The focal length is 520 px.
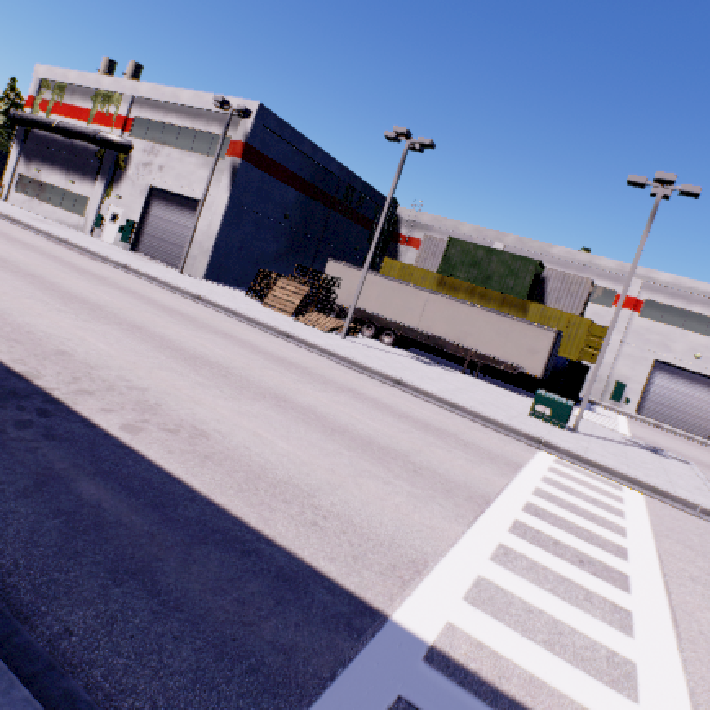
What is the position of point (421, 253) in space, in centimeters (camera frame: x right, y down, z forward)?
(512, -785, 3934)

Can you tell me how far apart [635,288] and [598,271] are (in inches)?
118

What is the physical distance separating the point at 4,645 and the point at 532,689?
4.41m

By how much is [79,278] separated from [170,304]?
10.6 ft

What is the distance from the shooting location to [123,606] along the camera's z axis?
14.4 ft

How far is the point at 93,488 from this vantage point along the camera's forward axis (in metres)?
5.89

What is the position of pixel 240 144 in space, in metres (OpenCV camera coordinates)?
(-6.75, -12.52, 29.87)

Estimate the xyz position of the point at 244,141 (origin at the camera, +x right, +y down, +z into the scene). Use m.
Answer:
(-6.54, -12.67, 29.76)

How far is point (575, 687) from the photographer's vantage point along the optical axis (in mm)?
5402

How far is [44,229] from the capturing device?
2867 cm

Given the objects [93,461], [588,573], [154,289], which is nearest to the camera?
[93,461]

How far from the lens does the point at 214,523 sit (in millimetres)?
6048

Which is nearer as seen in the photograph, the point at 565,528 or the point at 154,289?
the point at 565,528

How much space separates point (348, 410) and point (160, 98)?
29.7m

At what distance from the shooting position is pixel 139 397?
905cm

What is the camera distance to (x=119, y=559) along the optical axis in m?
4.93

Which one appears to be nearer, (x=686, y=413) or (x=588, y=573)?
(x=588, y=573)

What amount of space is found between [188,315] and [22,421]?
12.1 metres

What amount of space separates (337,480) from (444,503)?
6.46 feet

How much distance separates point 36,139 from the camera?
38.9 m

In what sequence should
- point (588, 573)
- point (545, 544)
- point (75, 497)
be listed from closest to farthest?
point (75, 497)
point (588, 573)
point (545, 544)

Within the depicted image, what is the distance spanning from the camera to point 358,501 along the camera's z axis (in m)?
7.93

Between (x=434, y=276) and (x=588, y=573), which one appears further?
(x=434, y=276)
